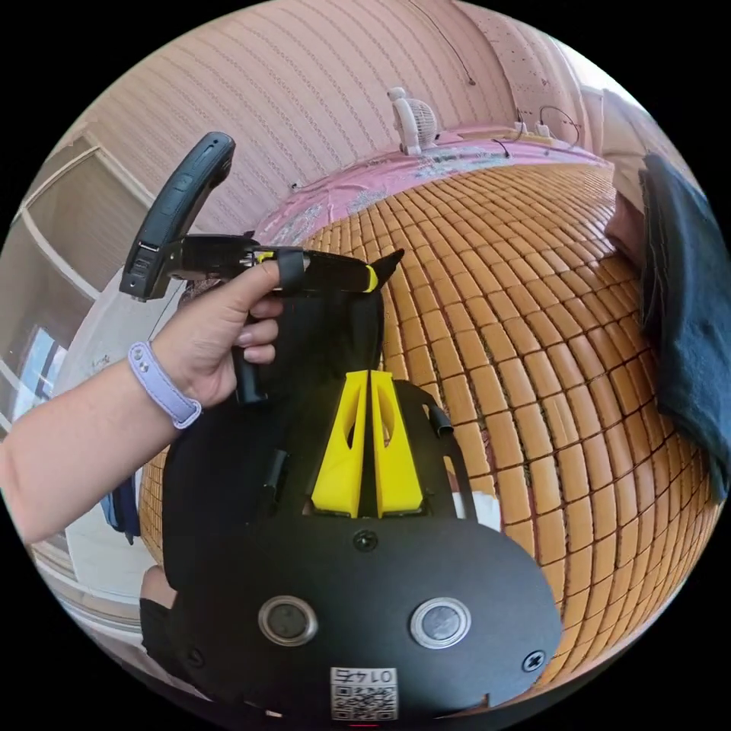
Prompt: Is the surface at (490, 419) or is the surface at (258, 228) the farther one from the camera? Answer in a sentence.
Response: The surface at (258, 228), it's more distant.

Prompt: I need the depth offset of the surface at (387, 292) relative to the surface at (339, 456), please. Tell me briefly.
Response: by 15.7 centimeters

Prompt: how much deeper in the frame is the surface at (533, 398) than the surface at (529, 514)
Answer in a sentence.
Response: The surface at (533, 398) sits 2.9 centimeters further back.

Prompt: What's the camera depth reading for the surface at (421, 477)? Answer in a sentence.
Response: It's about 6.3 centimeters away.

